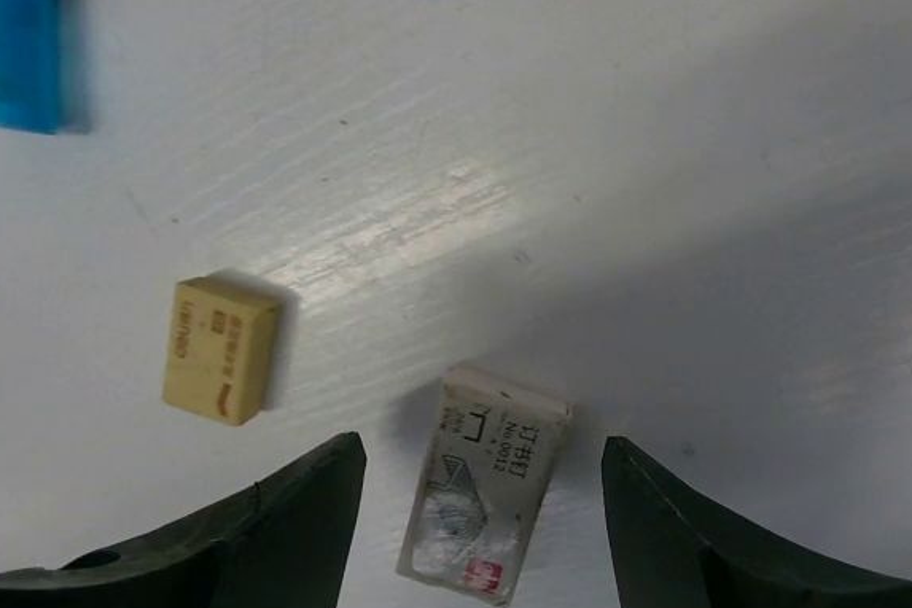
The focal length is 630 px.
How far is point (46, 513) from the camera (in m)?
0.187
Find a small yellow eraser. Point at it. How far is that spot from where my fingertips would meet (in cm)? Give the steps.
Where the fingertips would meet: at (479, 453), depth ≈ 14.9 cm
Small yellow eraser: at (223, 333), depth ≈ 15.0 cm
Forward = object depth - fingertip depth = 15.0 - 14.9 = 0.1 cm
Right of the fingertips ≈ -6.2 cm
Down from the fingertips ≈ -2.9 cm
Total distance = sqrt(forward^2 + right^2 + down^2) = sqrt(0.1^2 + (-6.2)^2 + (-2.9)^2) = 6.8 cm
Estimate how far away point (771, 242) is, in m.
0.136
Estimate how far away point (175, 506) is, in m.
0.179
